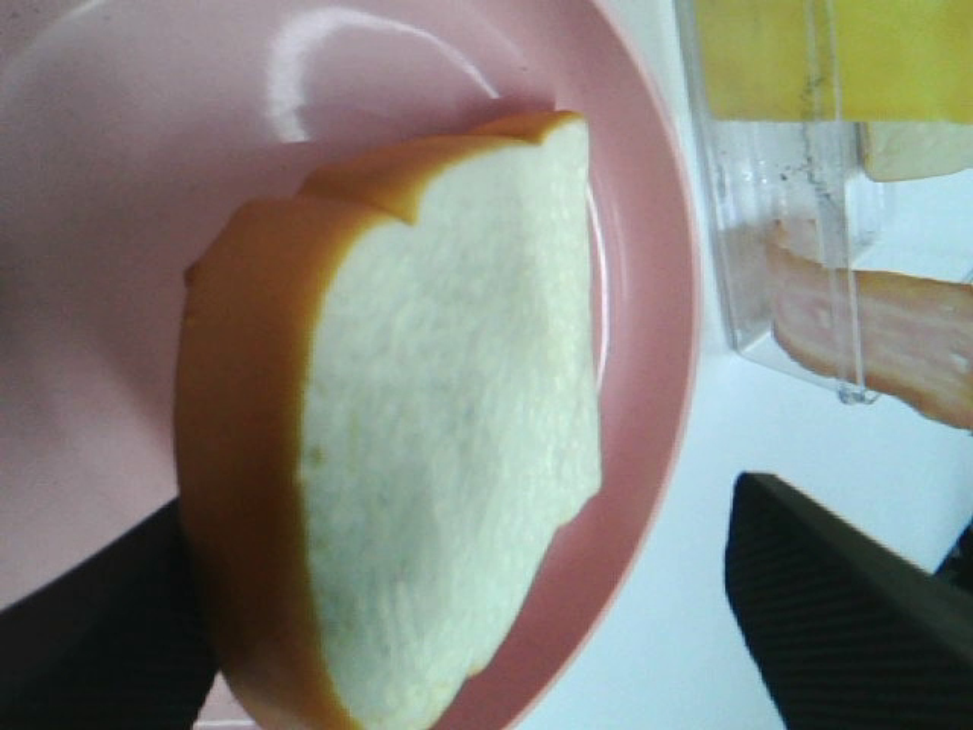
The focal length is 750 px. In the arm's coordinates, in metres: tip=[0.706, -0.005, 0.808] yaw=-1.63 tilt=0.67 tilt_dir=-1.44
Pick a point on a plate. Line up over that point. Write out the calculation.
Plate: at (154, 114)
Going straight down, the gripper lands at: (288, 404)
Gap right in the picture ~ -0.025 m
Gap up in the picture ~ 0.064 m
Picture right, in the arm's axes = (cos(yaw), sin(yaw)) = (cos(-1.63), sin(-1.63)) = (-0.059, -0.998)
Picture up, in the arm's axes = (-sin(yaw), cos(yaw)) = (0.998, -0.059)
Move = gap right * picture right + gap up * picture up = -0.025 * (-0.059, -0.998) + 0.064 * (0.998, -0.059) = (0.065, 0.021) m
Goal = tip + move = (0.706, -0.005) + (0.065, 0.021) = (0.771, 0.016) m
Distance to move = sqrt(0.065**2 + 0.021**2) = 0.068 m
Lined up before moving (within 0.02 m)? 0.068 >= 0.02, so no
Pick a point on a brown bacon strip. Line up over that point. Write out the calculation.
Brown bacon strip: at (917, 320)
Going straight down, the gripper lands at: (288, 404)
Gap right in the picture ~ 0.165 m
Gap up in the picture ~ 0.013 m
Picture right, in the arm's axes = (cos(yaw), sin(yaw)) = (cos(-1.63), sin(-1.63)) = (-0.059, -0.998)
Picture up, in the arm's axes = (-sin(yaw), cos(yaw)) = (0.998, -0.059)
Move = gap right * picture right + gap up * picture up = 0.165 * (-0.059, -0.998) + 0.013 * (0.998, -0.059) = (0.003, -0.165) m
Goal = tip + move = (0.706, -0.005) + (0.003, -0.165) = (0.709, -0.170) m
Distance to move = sqrt(0.003**2 + (-0.165)**2) = 0.165 m
Lined up before moving (within 0.02 m)? 0.165 >= 0.02, so no
